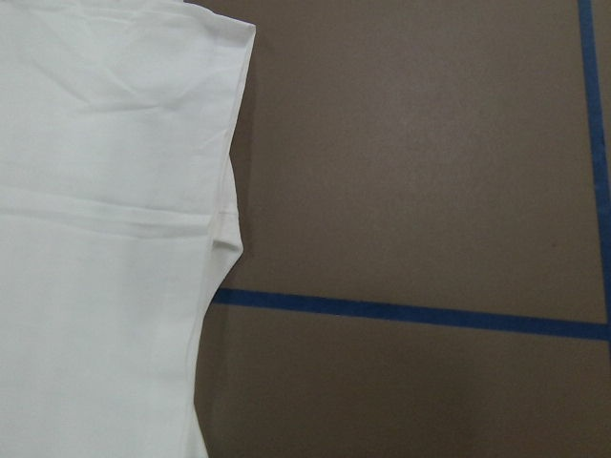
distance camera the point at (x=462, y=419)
0.248 m.

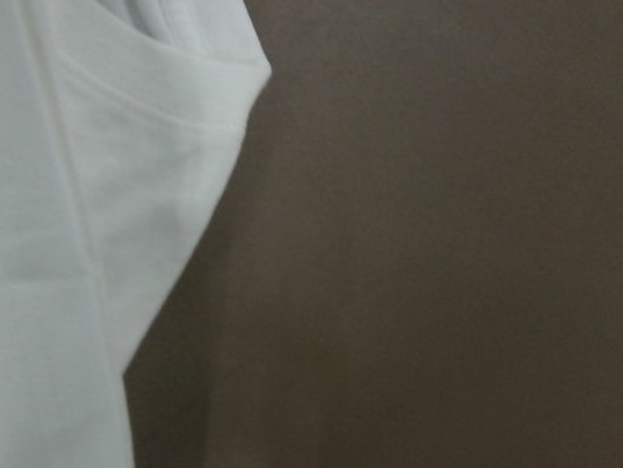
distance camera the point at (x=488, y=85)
0.231 m.

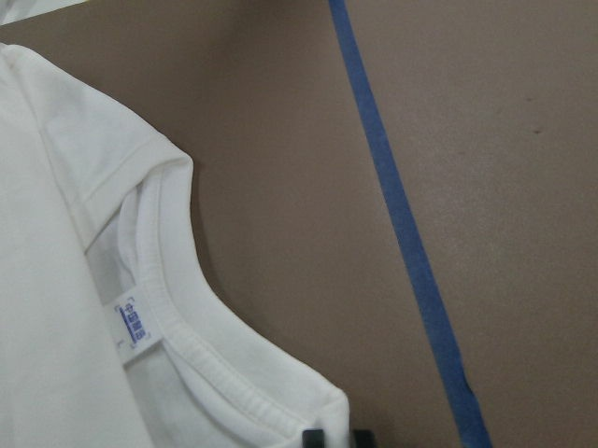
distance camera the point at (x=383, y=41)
0.258 m.

